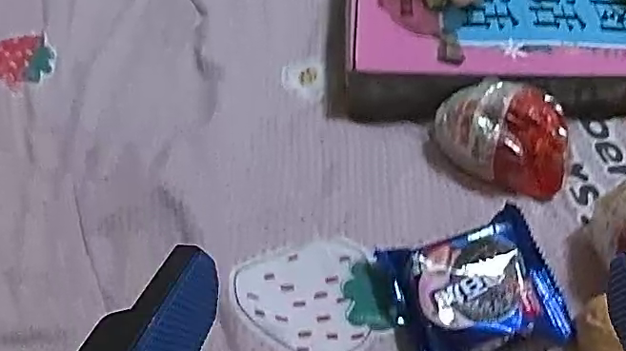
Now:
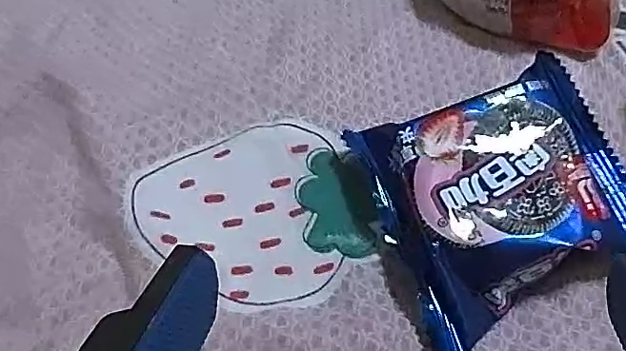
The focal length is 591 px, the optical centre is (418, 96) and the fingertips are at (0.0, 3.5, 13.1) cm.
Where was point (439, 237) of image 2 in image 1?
[432, 322]
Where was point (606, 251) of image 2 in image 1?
[538, 336]
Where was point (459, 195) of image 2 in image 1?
[446, 297]
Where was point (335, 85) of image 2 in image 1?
[369, 215]
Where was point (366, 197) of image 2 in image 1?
[387, 293]
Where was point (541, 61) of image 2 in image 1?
[507, 209]
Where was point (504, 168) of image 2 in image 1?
[475, 281]
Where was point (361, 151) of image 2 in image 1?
[386, 263]
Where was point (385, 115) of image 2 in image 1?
[402, 241]
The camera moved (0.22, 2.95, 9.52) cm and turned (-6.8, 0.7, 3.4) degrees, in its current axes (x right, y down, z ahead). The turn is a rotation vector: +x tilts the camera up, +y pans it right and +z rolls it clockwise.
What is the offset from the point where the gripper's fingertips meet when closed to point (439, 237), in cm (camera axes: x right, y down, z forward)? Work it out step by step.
In image 1: (432, 322)
Lens distortion: small
Corrected for the turn = (432, 322) rotated by (6.8, -0.7, -3.4) degrees = (435, 244)
Parallax in y = 244 - 237 = 7 px, too small to triangulate
Depth ≈ 14.6 cm
Right of the camera = (x - centre x) · depth / focal length = (439 - 418) · 14.6 / 591 = 0.5 cm
Down from the camera = (y - centre y) · depth / focal length = (237 - 96) · 14.6 / 591 = 3.5 cm
Offset = (right, down, depth) - fingertips = (0.5, 3.5, 14.6) - (0.0, 3.5, 13.1) = (0.5, 0.0, 1.5) cm
Between the fingers? maybe
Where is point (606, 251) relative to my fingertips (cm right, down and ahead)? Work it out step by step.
In image 1: (538, 336)
Lens distortion: large, but it mostly cancels out here
Corrected for the turn = (538, 336) rotated by (6.8, -0.7, -3.4) degrees = (537, 250)
Parallax in x = 537 - 606 = -69 px
Pixels from centre = 537 - 418 = 119 px
Depth = (focal length · move right - pixels from centre · move ahead) / parallax = (591 · 0.22 - 119 · 9.52) / (-69) = (130.02 - 1132.88) / (-69) = -1002.86 / (-69) = 14.5 cm
Right of the camera ≈ 4.9 cm
Down from the camera ≈ 4.0 cm
Offset = (right, down, depth) - fingertips = (4.9, 4.0, 14.5) - (0.0, 3.5, 13.1) = (4.9, 0.5, 1.4) cm
Between the fingers? maybe
